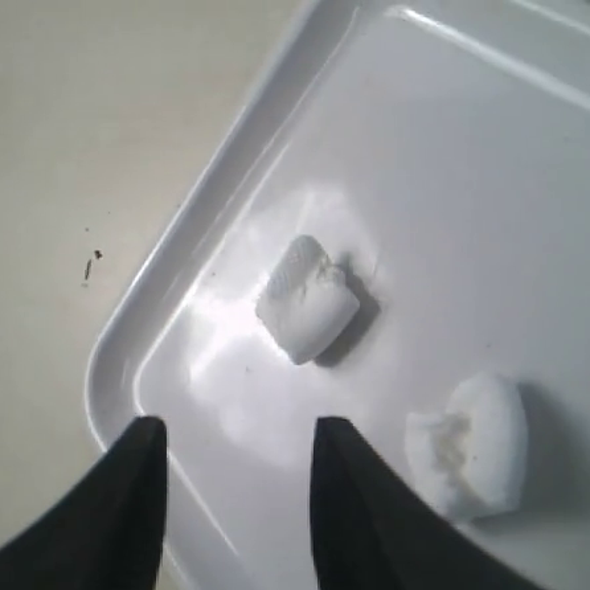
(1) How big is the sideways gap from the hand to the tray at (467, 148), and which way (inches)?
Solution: 2.4in right, approximately.
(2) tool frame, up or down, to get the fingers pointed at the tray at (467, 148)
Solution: The gripper should go up.
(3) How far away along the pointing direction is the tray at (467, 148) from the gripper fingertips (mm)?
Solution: 73mm more.
